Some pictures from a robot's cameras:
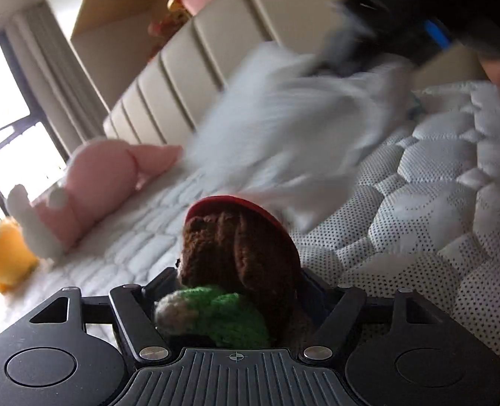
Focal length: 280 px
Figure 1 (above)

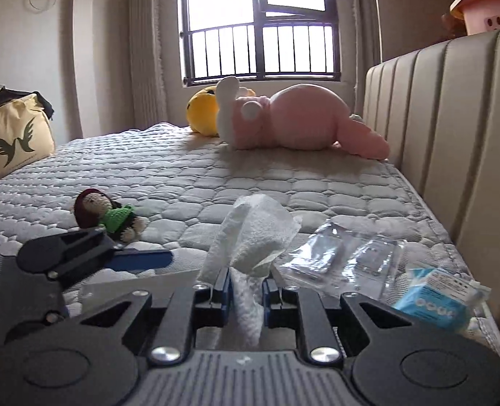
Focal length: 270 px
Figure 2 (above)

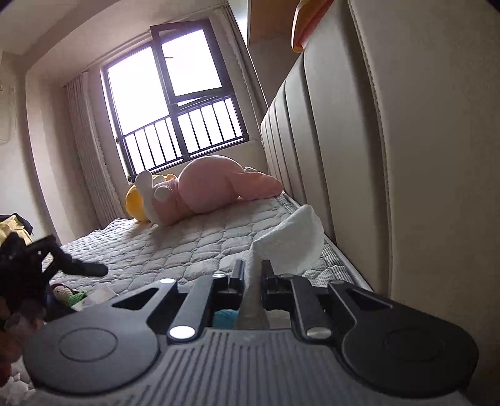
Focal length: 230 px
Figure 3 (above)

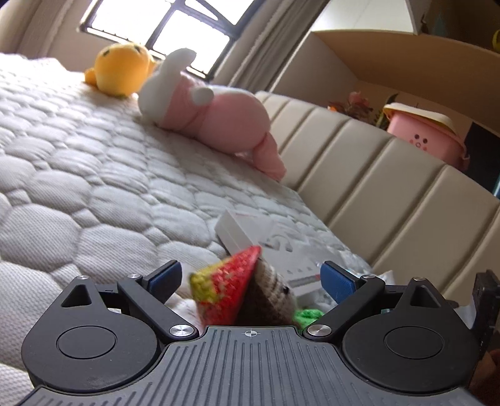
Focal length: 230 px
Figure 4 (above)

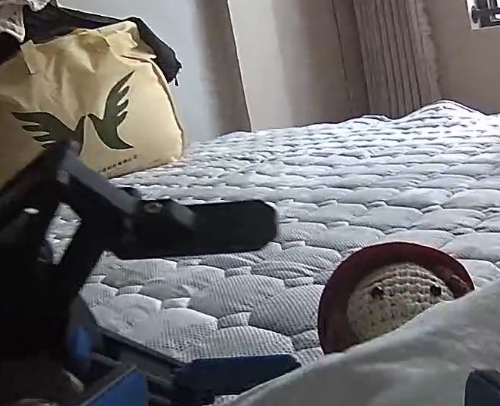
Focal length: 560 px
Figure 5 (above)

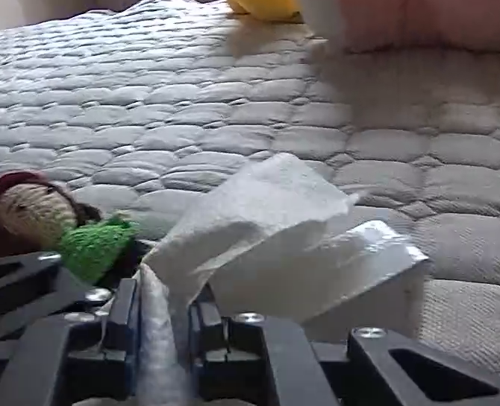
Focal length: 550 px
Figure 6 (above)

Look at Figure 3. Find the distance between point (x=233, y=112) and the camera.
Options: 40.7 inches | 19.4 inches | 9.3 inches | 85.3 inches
85.3 inches
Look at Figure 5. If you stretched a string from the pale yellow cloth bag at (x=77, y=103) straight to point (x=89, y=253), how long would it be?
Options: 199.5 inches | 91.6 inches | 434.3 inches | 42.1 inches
42.1 inches
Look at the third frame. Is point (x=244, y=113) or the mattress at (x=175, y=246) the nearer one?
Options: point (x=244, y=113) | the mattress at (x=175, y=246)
the mattress at (x=175, y=246)
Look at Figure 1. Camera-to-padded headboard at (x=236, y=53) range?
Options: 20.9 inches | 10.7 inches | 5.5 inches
20.9 inches
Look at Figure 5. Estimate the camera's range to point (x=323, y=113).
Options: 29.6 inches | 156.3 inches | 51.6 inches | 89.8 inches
89.8 inches
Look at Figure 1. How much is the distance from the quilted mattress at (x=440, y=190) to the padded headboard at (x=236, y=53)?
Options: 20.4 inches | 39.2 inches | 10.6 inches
20.4 inches
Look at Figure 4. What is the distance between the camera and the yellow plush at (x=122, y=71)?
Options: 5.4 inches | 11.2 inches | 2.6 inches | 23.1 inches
23.1 inches
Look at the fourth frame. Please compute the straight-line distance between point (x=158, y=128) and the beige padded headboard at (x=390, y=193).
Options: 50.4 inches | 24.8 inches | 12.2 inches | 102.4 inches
24.8 inches
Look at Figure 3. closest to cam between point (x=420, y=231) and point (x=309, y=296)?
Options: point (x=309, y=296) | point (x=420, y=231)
point (x=309, y=296)
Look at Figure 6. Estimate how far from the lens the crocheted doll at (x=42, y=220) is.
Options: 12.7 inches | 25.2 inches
12.7 inches
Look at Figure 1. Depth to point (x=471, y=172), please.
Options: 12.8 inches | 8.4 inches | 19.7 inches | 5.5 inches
5.5 inches
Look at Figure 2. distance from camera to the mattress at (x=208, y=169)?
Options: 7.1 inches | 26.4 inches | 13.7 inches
26.4 inches
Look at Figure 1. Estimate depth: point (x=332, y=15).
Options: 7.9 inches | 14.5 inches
14.5 inches
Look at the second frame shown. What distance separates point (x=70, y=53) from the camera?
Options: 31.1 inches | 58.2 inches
58.2 inches
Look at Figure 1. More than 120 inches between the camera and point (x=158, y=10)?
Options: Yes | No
No
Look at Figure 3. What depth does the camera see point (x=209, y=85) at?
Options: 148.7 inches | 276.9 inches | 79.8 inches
79.8 inches
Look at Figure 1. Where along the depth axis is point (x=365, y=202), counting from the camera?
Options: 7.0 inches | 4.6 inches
7.0 inches
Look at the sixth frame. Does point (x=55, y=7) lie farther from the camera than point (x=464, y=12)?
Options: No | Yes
Yes
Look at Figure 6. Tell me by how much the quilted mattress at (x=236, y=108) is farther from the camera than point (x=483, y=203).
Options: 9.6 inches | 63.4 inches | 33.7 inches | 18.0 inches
9.6 inches
